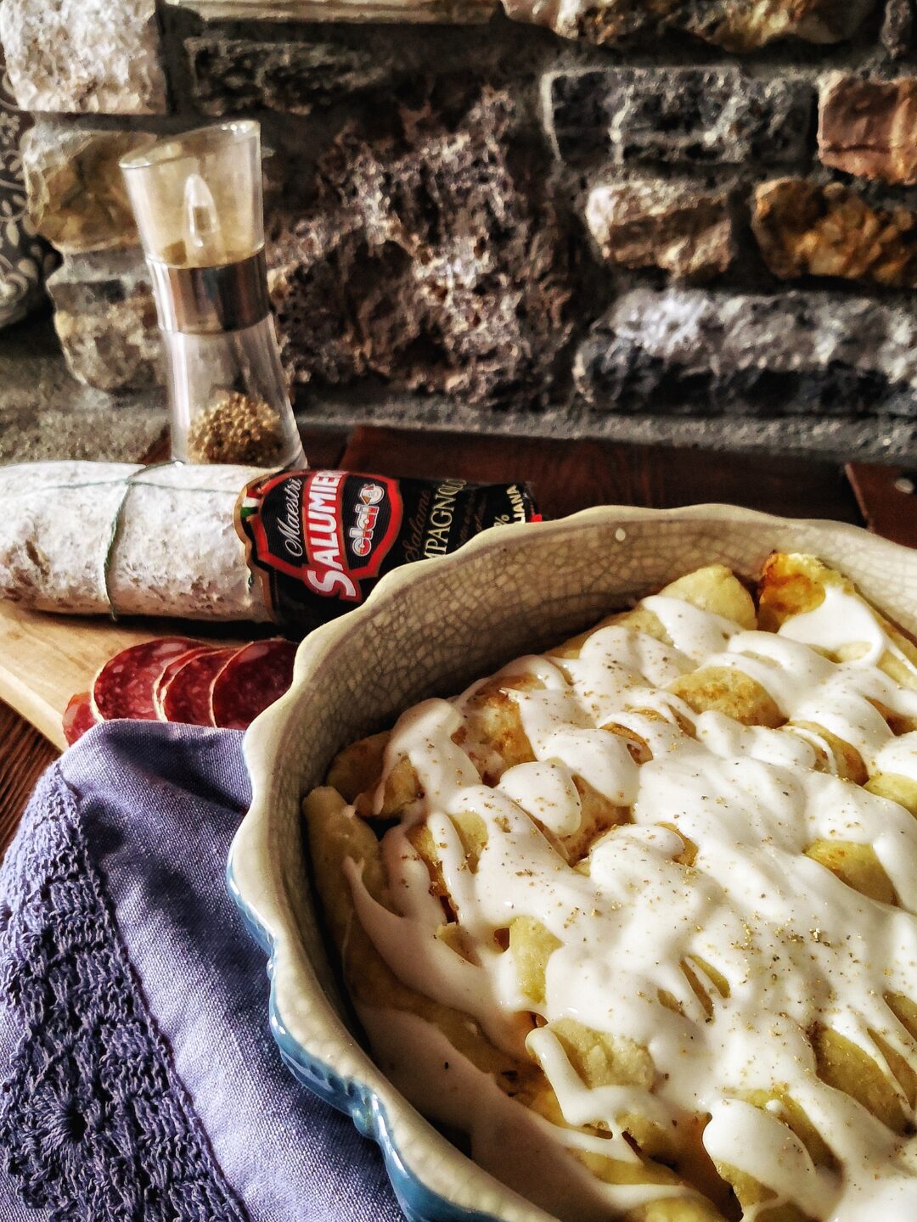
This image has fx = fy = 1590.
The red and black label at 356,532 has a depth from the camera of 59.9cm.
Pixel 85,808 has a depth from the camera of 51.3cm.
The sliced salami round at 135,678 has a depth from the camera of 59.1cm.
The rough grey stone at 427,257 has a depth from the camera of 75.8cm.
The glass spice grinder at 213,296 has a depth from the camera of 65.9cm.
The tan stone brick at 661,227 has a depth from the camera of 71.6cm.
